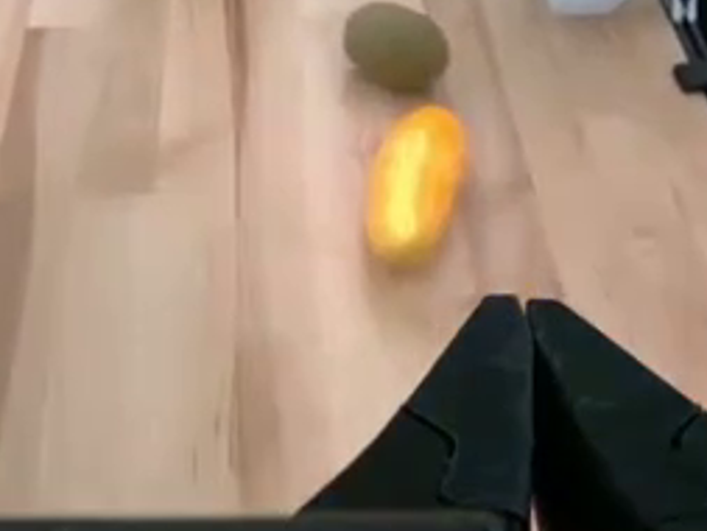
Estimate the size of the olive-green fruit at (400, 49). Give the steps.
Actual size ≈ 7.0 cm
Edges: (347, 28), (446, 67)
Size in pixels = √((446 - 347)² + (67 - 28)²) = 106 px
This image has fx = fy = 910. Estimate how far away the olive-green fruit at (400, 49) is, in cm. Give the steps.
Distance from the camera = focal length · actual size / size in pixels = 910 · 7.0 / 106 = 60.1 cm
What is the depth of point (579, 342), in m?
0.09
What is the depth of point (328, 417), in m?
0.45
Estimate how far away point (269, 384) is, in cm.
46.1
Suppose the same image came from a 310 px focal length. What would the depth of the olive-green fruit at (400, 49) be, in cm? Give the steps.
Distance from the camera = focal length · actual size / size in pixels = 310 · 7.0 / 106 = 20.5 cm
